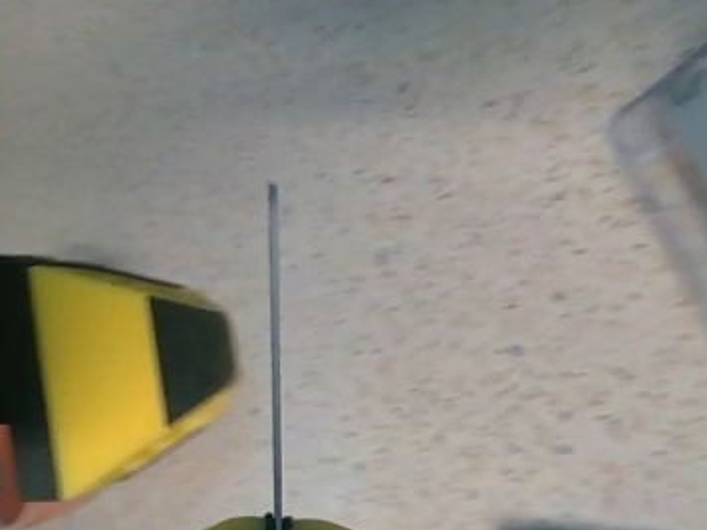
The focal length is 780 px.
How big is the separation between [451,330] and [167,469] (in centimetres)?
22.2

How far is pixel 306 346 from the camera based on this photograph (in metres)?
0.371

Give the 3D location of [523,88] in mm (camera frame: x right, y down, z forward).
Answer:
(62, -65, 293)

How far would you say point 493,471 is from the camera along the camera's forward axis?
302 mm

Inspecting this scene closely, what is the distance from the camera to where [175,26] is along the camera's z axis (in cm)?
44.3

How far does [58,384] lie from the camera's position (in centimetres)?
17.6

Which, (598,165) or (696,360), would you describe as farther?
(598,165)

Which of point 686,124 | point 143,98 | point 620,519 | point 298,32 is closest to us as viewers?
point 686,124

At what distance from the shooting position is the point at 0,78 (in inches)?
24.14

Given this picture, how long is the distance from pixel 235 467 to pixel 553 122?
240 millimetres

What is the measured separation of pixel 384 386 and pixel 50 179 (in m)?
0.338

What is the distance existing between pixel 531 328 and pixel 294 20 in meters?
0.188

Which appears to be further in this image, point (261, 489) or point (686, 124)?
point (261, 489)

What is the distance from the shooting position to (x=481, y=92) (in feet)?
1.001

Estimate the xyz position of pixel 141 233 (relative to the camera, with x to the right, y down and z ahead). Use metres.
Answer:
(-0.130, -0.019, 0.467)

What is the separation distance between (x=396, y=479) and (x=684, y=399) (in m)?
0.126

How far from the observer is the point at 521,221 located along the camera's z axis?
11.58 inches

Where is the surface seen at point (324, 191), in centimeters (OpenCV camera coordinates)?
(-1.4, -3.4, 36.2)

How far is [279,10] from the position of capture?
383 mm

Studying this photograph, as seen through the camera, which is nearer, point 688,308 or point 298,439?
point 688,308

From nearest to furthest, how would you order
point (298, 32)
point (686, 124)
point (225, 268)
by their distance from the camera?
point (686, 124), point (298, 32), point (225, 268)

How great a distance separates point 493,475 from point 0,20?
0.541 meters

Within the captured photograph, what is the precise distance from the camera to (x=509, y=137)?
0.297 m
